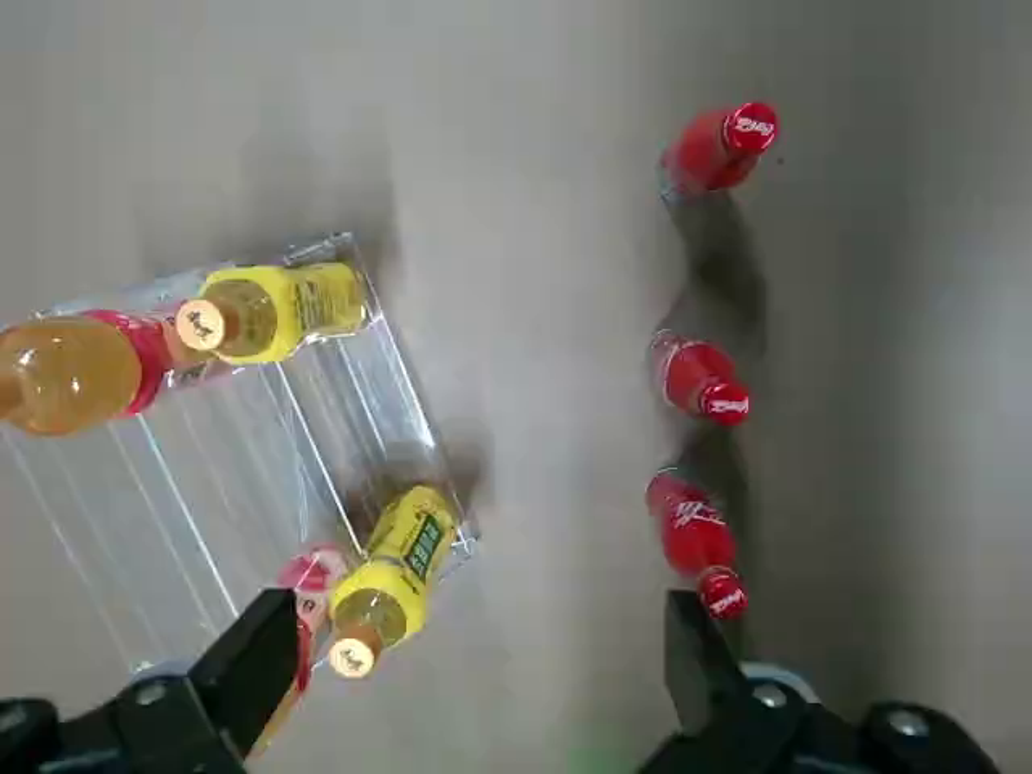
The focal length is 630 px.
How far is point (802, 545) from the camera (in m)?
0.585
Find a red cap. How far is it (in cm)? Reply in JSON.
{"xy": [750, 124], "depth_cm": 34.0}
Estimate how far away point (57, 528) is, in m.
0.631
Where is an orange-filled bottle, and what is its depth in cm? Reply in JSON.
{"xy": [76, 371], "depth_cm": 32.5}
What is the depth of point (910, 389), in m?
0.546
